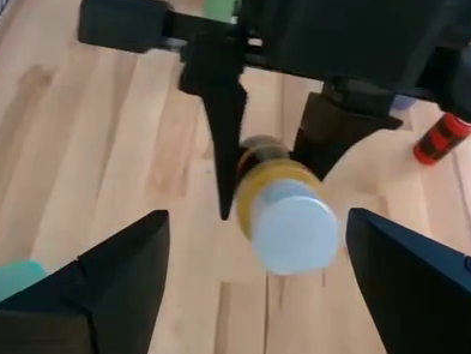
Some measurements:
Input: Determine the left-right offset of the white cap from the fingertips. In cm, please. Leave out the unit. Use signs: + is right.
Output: 0.8
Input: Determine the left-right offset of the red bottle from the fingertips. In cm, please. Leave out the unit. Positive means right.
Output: 21.9
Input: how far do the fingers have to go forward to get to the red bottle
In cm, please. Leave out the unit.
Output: 30.5
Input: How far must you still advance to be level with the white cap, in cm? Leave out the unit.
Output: 0.6
